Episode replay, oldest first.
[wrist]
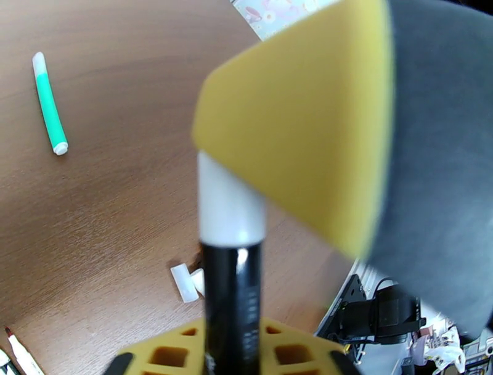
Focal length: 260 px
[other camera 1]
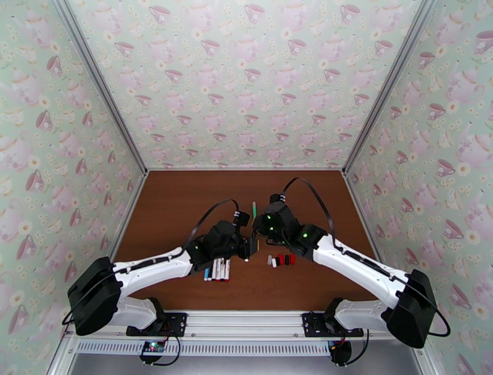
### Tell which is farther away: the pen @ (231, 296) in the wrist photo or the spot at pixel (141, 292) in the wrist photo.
the spot at pixel (141, 292) in the wrist photo

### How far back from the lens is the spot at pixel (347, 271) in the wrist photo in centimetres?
42.7 cm

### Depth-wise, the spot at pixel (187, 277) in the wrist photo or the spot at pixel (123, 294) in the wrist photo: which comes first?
the spot at pixel (123, 294) in the wrist photo

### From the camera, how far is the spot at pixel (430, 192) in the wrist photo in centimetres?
2.2 cm

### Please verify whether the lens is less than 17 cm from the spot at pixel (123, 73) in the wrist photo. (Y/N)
N

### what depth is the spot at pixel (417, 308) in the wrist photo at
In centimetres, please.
26.0 cm

